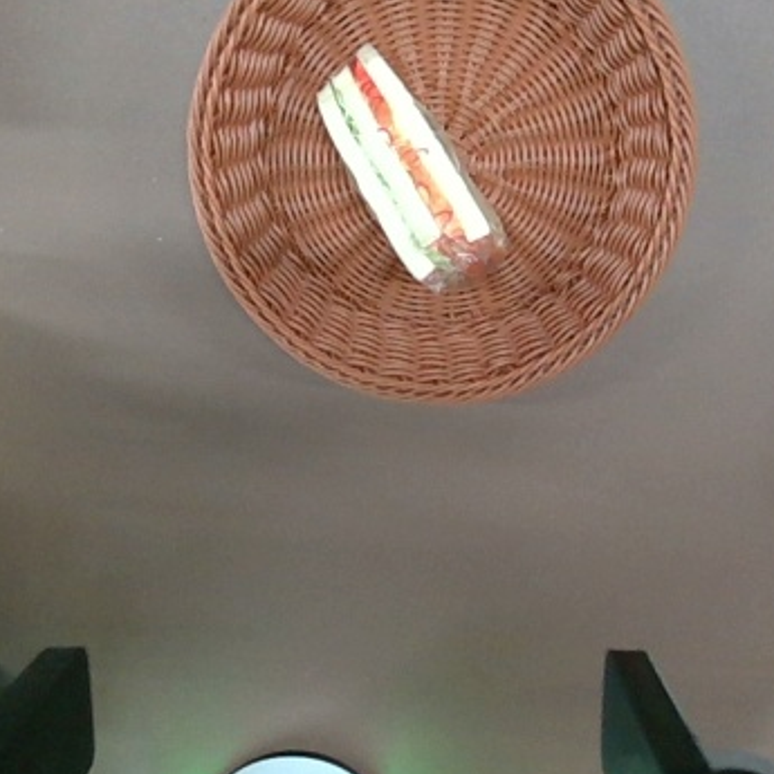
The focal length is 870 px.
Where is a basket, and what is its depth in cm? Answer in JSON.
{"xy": [514, 23], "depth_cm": 51.7}
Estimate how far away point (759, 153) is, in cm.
55.5
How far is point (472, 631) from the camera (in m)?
0.68
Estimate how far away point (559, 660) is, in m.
0.69
